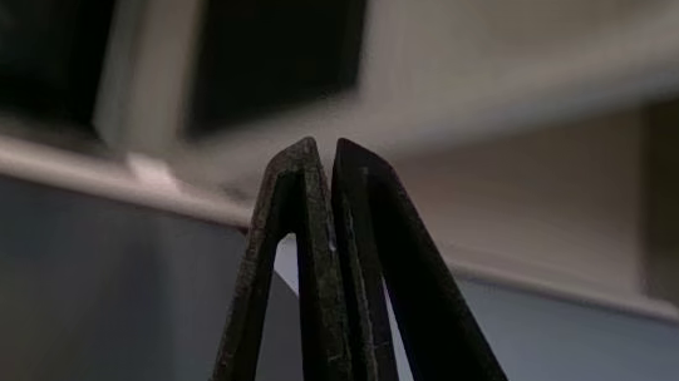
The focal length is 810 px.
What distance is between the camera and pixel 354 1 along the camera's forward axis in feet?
2.17

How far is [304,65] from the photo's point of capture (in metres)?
0.70

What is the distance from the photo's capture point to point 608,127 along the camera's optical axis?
119.1 centimetres

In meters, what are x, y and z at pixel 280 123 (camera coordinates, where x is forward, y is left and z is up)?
(0.716, 0.055, 0.060)

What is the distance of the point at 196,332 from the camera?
707 mm

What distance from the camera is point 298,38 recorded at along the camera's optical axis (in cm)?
71.6

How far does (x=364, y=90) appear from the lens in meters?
0.64

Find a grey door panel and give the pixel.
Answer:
[16,366]

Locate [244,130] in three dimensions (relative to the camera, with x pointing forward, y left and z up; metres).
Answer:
(0.761, 0.093, 0.057)

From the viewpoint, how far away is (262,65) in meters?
0.76

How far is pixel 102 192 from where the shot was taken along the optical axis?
0.71 m
